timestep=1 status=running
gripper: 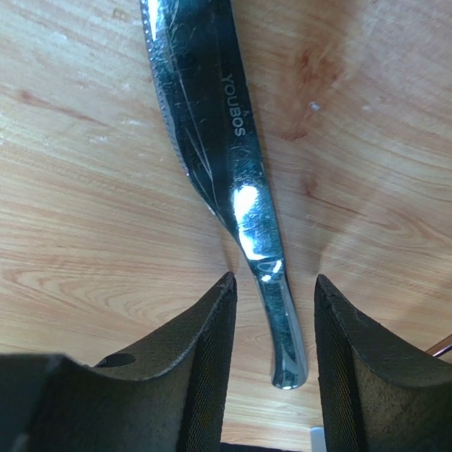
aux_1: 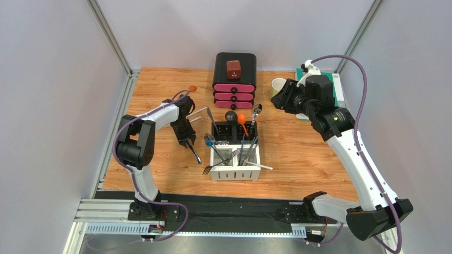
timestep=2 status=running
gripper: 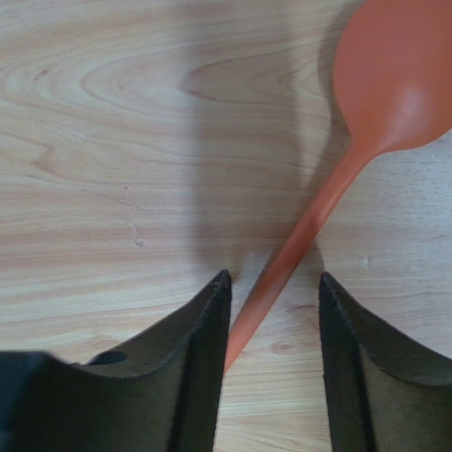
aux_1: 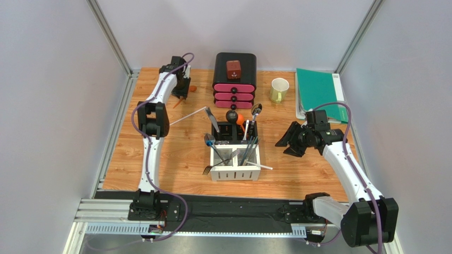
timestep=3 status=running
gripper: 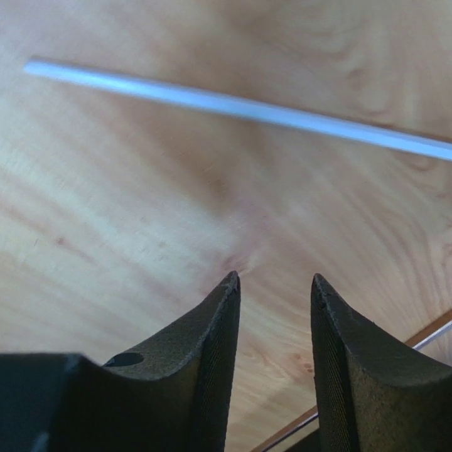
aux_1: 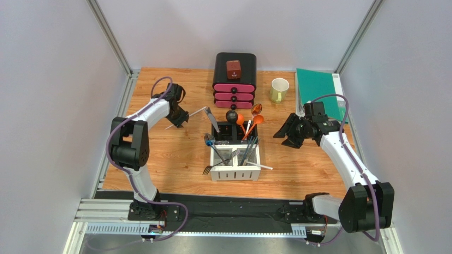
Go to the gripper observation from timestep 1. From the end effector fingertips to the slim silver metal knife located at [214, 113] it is 71 mm.
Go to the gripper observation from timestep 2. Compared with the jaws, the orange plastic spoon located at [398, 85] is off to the right.
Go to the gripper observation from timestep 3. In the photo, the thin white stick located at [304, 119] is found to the right of the gripper.
